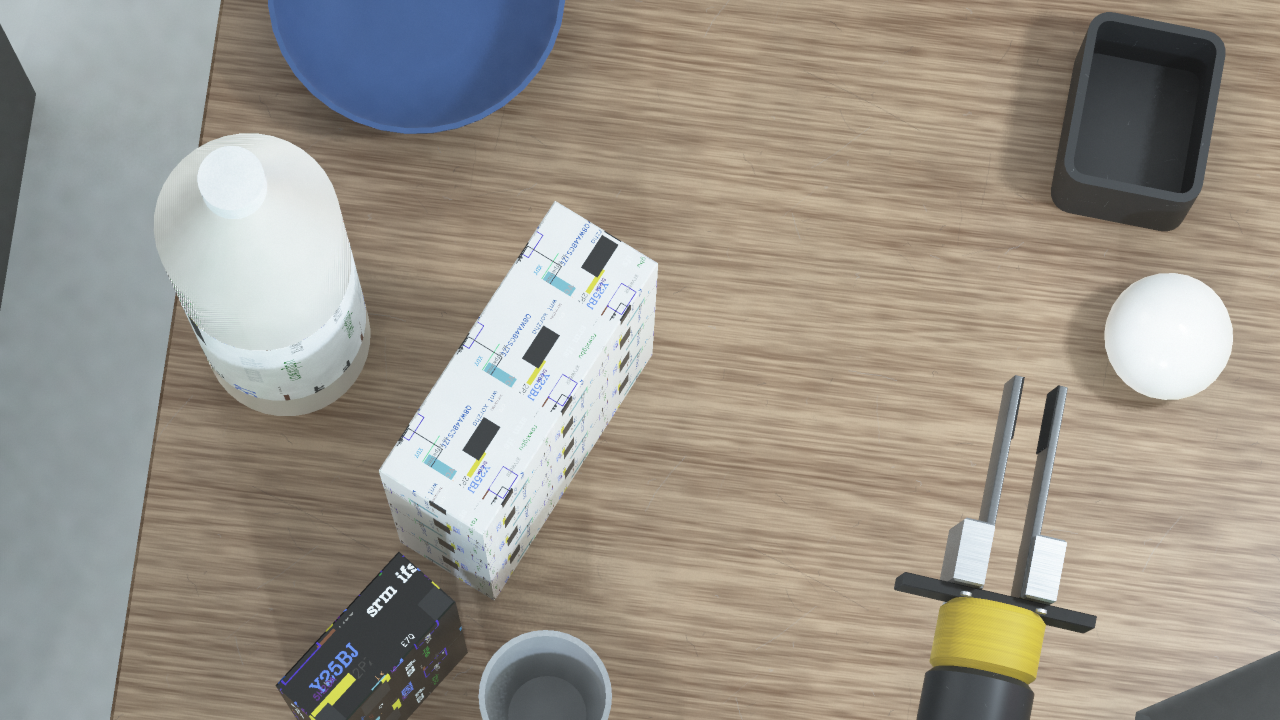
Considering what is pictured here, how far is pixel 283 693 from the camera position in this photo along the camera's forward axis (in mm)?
1747

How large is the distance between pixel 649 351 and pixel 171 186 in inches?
12.59

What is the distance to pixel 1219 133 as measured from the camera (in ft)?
6.516

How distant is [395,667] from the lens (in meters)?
1.746

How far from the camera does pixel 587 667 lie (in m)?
1.862

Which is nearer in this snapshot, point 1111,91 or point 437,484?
point 437,484

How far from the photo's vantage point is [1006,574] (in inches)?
76.03

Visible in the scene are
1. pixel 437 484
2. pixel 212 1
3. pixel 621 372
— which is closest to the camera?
pixel 437 484

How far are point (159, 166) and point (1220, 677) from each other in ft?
4.875

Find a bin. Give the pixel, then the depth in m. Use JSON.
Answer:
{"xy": [1138, 121], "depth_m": 1.984}

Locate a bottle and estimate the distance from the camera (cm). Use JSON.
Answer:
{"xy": [264, 272], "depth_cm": 170.0}

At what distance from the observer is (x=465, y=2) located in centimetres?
199.4

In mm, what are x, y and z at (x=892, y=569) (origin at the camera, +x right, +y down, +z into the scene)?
(133, 110, 1931)

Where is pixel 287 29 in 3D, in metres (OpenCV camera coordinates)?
(-0.188, -0.177, 1.961)

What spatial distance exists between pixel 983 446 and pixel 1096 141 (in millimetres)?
179

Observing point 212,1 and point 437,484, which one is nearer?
point 437,484

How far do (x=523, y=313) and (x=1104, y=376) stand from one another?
1.195 feet

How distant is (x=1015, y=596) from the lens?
5.321 feet

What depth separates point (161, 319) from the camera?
274.6cm
